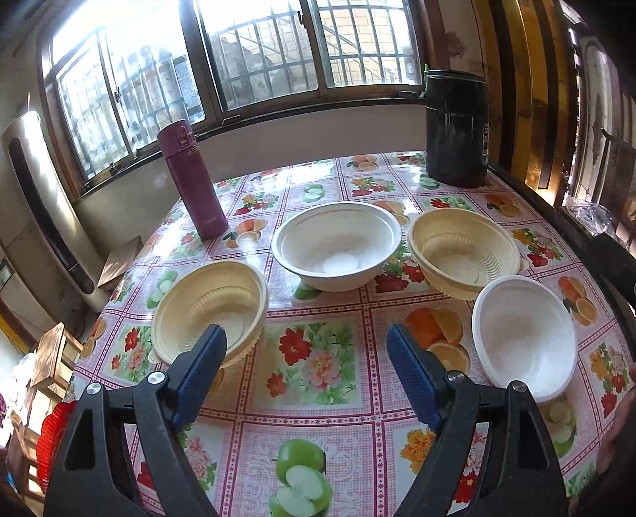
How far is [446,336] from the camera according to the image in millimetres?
209

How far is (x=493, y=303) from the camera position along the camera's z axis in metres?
0.178

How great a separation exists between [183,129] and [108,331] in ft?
1.137

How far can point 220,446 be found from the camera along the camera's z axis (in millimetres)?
165

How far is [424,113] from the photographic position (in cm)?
102.6

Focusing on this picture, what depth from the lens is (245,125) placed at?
1.091m

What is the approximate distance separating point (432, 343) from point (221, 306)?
9.86 inches

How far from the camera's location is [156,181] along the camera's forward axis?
4.141 feet

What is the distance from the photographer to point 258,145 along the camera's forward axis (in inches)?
45.69

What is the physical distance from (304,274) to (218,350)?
0.143 meters

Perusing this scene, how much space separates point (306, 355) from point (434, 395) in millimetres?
179

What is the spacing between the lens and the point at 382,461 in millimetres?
137

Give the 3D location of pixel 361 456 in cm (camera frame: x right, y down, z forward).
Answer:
(4.4, 15.5, 14.4)

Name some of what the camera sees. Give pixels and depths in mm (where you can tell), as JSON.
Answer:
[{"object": "black bucket", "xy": [457, 127], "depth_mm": 353}, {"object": "cream ribbed bowl", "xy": [211, 314], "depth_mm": 290}, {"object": "table", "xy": [318, 418], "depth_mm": 179}, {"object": "maroon flask", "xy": [193, 179], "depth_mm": 371}, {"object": "white bowl", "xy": [525, 336]}]

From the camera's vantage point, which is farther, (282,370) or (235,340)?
(235,340)

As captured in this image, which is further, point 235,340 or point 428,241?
point 428,241

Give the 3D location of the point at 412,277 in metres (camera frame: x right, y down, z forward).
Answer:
(0.128, 0.020, 0.275)
